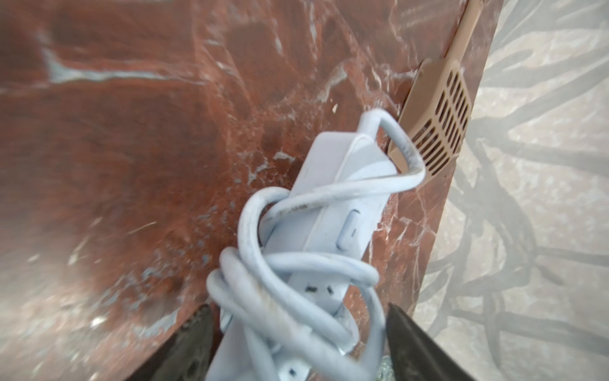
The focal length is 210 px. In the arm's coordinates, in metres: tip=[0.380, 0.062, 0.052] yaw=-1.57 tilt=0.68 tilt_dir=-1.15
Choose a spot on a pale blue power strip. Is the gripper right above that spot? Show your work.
Pale blue power strip: pixel (342, 184)
Spot straight below the gripper: (299, 313)
Gap right in the image ≈ 0.013 m
Gap up in the image ≈ 0.054 m
Image right, in the arm's axes = (cos(yaw), sin(yaw)) = (cos(-1.57), sin(-1.57)) = (0.001, -1.000)
Image up, in the arm's axes = (-sin(yaw), cos(yaw)) = (1.000, 0.001)
Move = gap right · image right + gap up · image up = 0.013 · (0.001, -1.000) + 0.054 · (1.000, 0.001) = (0.054, -0.013) m
New position = tip + move = (0.380, 0.062) + (0.054, -0.013) = (0.434, 0.049) m
Distance to move = √(0.054² + (-0.013)²) = 0.056 m
Lined up (within 0.02 m)? 0.056 ≥ 0.02, so no
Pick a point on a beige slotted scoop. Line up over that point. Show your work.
Beige slotted scoop: pixel (441, 109)
Spot straight below the gripper: (299, 313)
Gap right in the image ≈ 0.164 m
Gap up in the image ≈ 0.097 m
Image right, in the arm's axes = (cos(yaw), sin(yaw)) = (cos(-1.57), sin(-1.57)) = (0.001, -1.000)
Image up, in the arm's axes = (-sin(yaw), cos(yaw)) = (1.000, 0.001)
Move = gap right · image right + gap up · image up = 0.164 · (0.001, -1.000) + 0.097 · (1.000, 0.001) = (0.097, -0.164) m
New position = tip + move = (0.380, 0.062) + (0.097, -0.164) = (0.477, -0.102) m
Distance to move = √(0.097² + (-0.164)²) = 0.191 m
Already lined up (within 0.02 m)? 0.191 ≥ 0.02, so no
